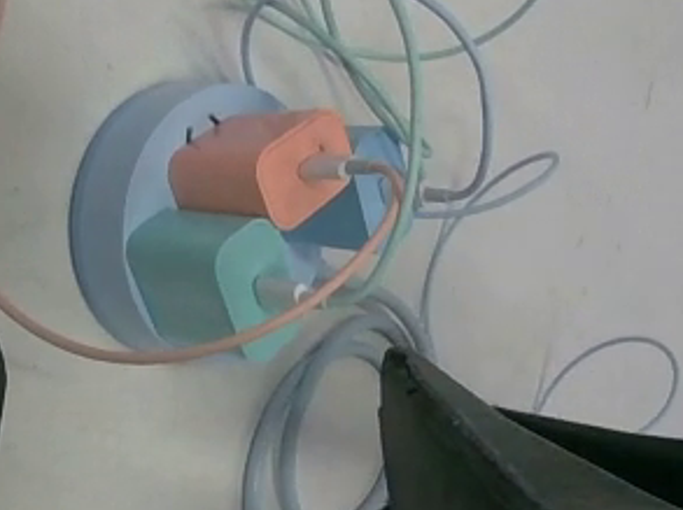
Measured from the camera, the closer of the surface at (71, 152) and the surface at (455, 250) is the surface at (71, 152).
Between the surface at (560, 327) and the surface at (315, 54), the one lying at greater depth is the surface at (560, 327).
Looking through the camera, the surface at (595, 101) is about 23.9 in away.
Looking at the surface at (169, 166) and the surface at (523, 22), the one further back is the surface at (523, 22).
